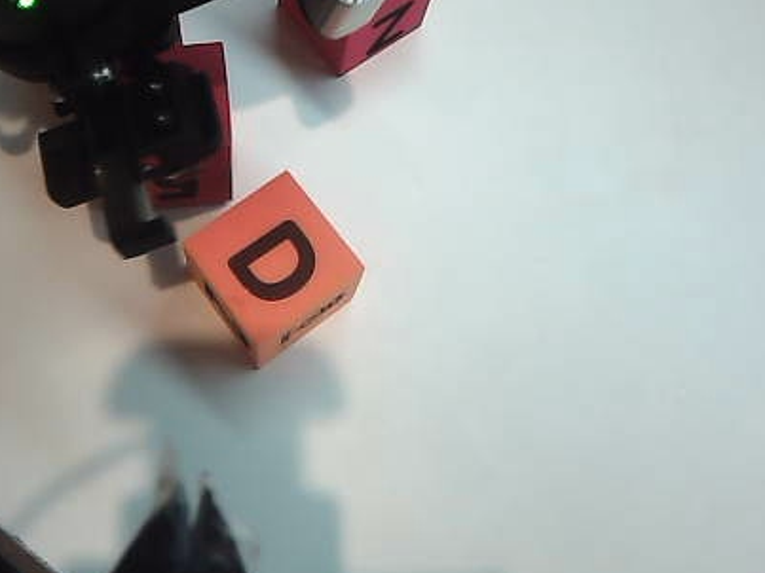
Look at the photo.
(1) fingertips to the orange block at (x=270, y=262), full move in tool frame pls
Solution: Right 0.004 m; down 0.118 m; forward 0.200 m
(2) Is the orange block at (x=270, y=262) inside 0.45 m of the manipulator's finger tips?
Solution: Yes
